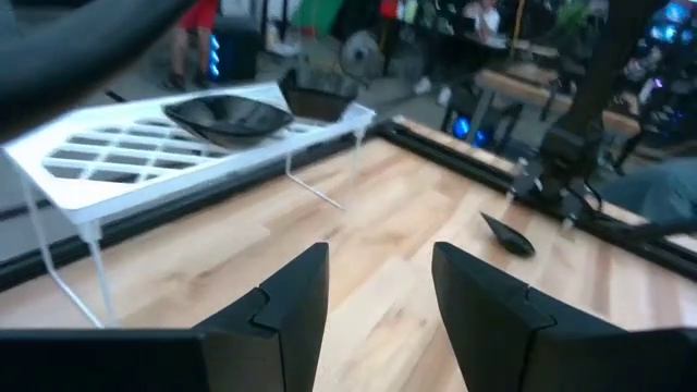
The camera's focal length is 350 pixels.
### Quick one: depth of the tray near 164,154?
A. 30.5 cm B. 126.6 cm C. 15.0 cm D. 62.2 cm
A

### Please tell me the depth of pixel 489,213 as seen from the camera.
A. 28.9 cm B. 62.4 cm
B

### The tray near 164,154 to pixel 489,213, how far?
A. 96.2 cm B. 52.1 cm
B

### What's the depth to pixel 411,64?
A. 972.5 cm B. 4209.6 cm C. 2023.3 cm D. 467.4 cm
D

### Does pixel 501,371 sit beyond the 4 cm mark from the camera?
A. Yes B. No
A

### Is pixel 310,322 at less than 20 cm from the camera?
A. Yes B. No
A

